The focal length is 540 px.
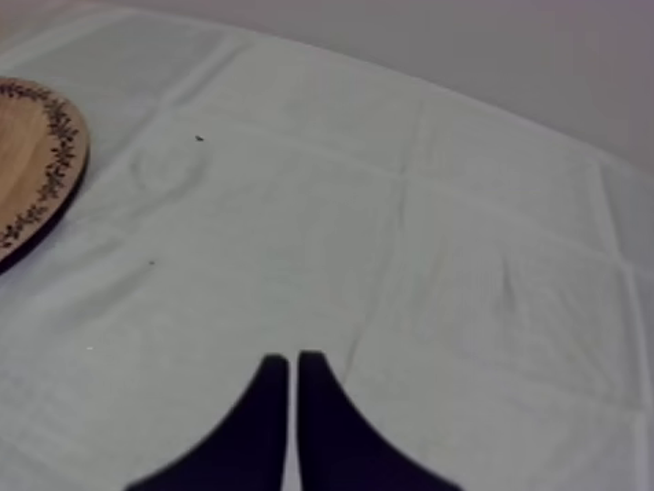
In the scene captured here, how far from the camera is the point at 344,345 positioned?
0.315 m

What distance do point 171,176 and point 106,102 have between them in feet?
0.388

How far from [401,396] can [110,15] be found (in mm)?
534

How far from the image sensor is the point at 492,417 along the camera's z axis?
0.993 ft

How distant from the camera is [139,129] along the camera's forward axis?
412 millimetres

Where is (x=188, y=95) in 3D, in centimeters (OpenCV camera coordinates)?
(-12.5, -13.7, 46.3)

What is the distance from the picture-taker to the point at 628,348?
14.47 inches

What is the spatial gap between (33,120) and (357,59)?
36.0 centimetres

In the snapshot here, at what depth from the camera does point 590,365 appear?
0.349 m

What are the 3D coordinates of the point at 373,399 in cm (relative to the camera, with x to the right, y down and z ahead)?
(2.6, 8.7, 29.4)

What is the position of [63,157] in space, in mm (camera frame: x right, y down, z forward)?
(-193, -65, 355)

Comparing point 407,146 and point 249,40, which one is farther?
point 249,40

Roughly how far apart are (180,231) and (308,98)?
219mm

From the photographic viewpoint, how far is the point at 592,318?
38.2 cm

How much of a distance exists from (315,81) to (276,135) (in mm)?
113

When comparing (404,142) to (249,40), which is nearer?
(404,142)

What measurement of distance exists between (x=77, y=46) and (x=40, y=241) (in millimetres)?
289

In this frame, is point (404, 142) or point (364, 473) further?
point (404, 142)

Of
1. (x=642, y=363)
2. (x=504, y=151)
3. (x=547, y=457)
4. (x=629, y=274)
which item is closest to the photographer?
(x=547, y=457)

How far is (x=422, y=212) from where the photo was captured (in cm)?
41.7

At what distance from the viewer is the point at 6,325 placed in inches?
10.35

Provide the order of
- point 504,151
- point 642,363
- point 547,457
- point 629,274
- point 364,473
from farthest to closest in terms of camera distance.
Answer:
point 504,151 → point 629,274 → point 642,363 → point 547,457 → point 364,473

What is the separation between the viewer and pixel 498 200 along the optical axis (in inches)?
18.07
